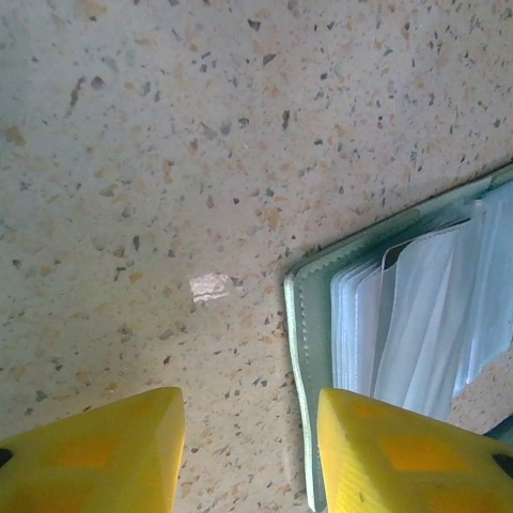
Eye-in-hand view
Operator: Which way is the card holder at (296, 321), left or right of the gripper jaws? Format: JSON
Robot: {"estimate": "right"}
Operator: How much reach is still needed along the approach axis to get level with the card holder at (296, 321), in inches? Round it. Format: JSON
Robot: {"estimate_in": 1}
